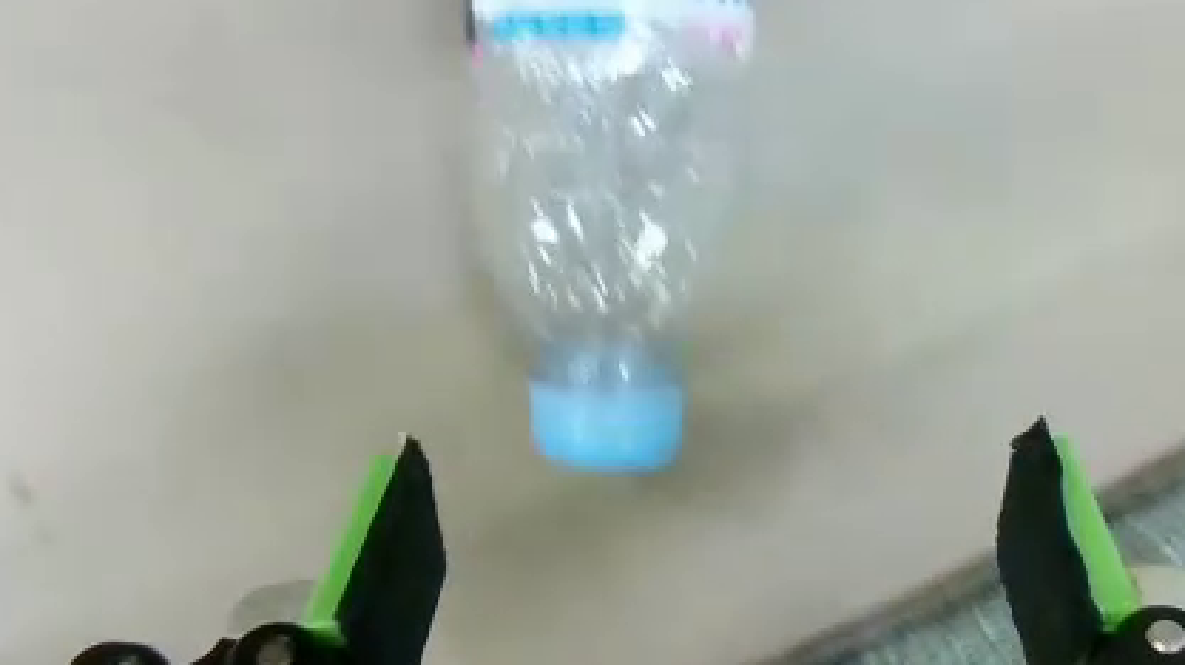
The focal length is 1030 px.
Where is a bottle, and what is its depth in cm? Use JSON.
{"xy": [595, 69], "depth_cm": 18.8}
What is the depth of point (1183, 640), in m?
0.09
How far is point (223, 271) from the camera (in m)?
0.22
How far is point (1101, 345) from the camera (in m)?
0.25
